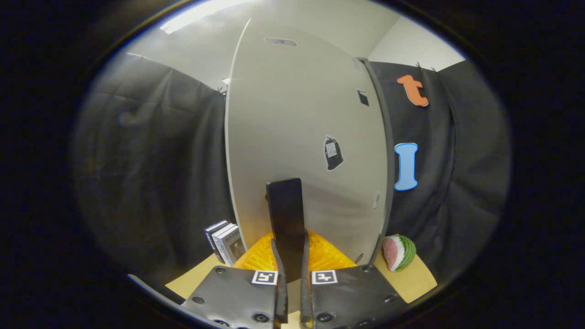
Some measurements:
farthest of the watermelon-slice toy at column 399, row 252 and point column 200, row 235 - Point column 200, row 235.
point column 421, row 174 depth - 25.2 in.
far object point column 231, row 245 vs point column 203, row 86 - Point column 203, row 86.
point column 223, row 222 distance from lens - 25.3 in.
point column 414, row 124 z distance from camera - 23.9 in.
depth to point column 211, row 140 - 34.9 in.
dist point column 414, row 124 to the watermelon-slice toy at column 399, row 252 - 29.8 in.
